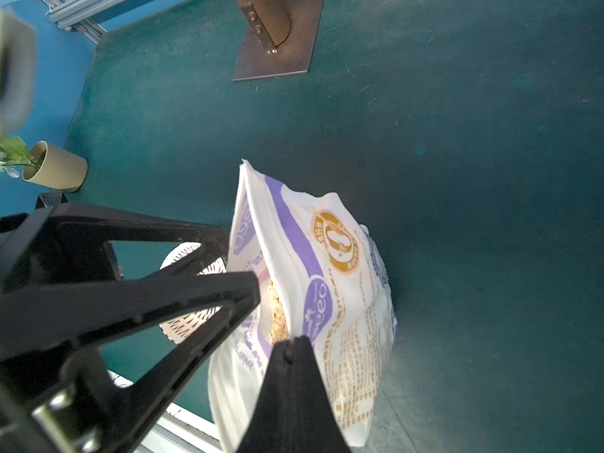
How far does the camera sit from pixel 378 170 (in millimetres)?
315

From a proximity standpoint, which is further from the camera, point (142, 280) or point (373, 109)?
point (373, 109)

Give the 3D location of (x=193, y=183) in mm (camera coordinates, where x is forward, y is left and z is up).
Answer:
(408, 183, 67)

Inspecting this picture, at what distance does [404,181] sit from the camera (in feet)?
0.992

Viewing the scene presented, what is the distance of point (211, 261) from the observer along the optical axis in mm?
147

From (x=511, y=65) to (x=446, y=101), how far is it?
0.229 feet

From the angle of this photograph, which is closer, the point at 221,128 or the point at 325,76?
the point at 325,76

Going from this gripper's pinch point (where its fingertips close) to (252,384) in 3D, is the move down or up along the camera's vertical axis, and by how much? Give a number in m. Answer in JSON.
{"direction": "down", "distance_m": 0.021}

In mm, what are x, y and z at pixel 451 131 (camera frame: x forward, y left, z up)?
(298, -167, 101)

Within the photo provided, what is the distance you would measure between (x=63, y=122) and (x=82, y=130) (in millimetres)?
79

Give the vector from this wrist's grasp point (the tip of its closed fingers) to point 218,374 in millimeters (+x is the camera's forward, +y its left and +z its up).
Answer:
(30, 35, -22)

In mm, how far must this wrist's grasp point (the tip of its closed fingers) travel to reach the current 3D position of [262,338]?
25

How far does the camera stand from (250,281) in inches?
4.51

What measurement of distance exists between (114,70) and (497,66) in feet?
2.486

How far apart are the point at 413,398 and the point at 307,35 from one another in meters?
0.462

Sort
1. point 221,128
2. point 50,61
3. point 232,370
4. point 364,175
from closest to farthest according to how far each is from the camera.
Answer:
point 232,370
point 364,175
point 221,128
point 50,61

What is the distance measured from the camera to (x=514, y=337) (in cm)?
24.6

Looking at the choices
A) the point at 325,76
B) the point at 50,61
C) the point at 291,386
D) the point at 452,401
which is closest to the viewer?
the point at 291,386

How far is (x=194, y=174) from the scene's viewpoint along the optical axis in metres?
0.411

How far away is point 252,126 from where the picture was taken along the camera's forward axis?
0.391 metres

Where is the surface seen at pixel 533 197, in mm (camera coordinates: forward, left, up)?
(263, -220, 27)

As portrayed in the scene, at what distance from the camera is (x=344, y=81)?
35.5 centimetres

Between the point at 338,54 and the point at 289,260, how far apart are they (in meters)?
0.361

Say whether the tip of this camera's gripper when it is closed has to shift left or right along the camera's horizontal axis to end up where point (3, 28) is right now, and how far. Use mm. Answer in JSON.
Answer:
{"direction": "left", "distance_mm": 75}

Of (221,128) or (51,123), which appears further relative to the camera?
(51,123)

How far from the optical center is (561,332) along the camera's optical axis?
23.8 cm

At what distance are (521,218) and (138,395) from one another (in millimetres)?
326
